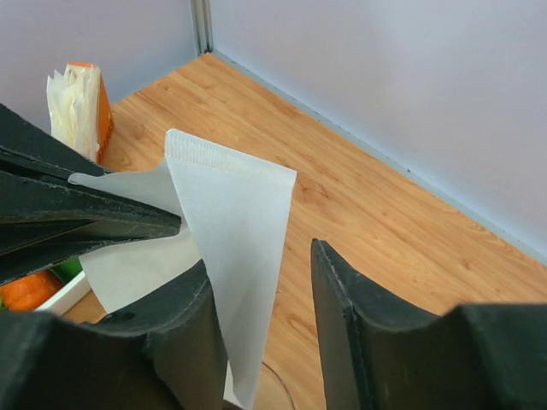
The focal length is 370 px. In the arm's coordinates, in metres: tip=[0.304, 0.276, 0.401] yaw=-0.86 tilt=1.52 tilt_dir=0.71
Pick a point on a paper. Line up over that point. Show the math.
Paper: pixel (233, 243)
Going straight down, the gripper lands at: (251, 400)
Offset right in the picture ≈ -0.009 m
Offset up in the picture ≈ -0.018 m, after correcting for the viewing angle (in raw pixels, the point is above the landing spot)
Picture right, in the arm's axes = (cos(yaw), sin(yaw)) = (cos(-0.86), sin(-0.86)) = (0.652, -0.758)
Picture up, in the arm's axes = (-sin(yaw), cos(yaw)) = (0.758, 0.652)
Move = offset right × picture right + offset up × picture up = -0.009 × (0.652, -0.758) + (-0.018) × (0.758, 0.652) = (-0.020, -0.005) m
Goal = tip + move = (0.304, 0.276) + (-0.020, -0.005) = (0.284, 0.271) m
Length of the move = √((-0.020)² + (-0.005)²) = 0.021 m
Lined up already (within 0.02 m)? 0.021 ≥ 0.02, so no
